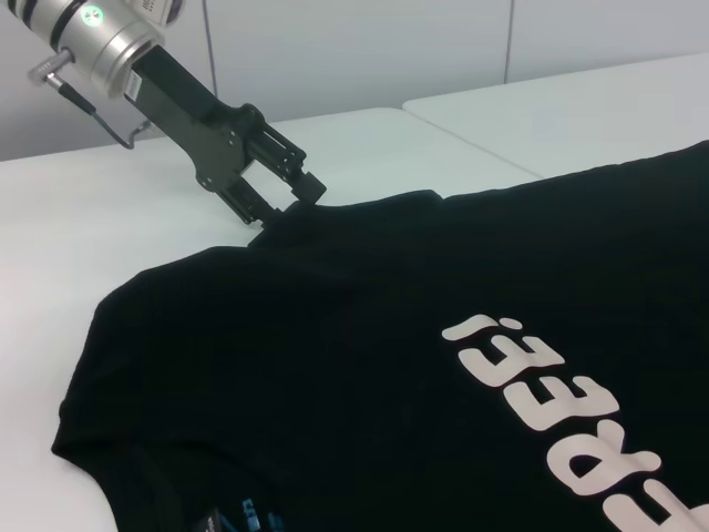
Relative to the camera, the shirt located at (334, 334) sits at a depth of 399 mm.
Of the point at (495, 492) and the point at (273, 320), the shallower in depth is the point at (495, 492).
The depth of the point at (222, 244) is 519 mm.
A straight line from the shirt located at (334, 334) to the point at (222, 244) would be 161 mm long.
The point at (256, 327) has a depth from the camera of 404 mm.
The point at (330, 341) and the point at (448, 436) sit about 100 mm from each other.
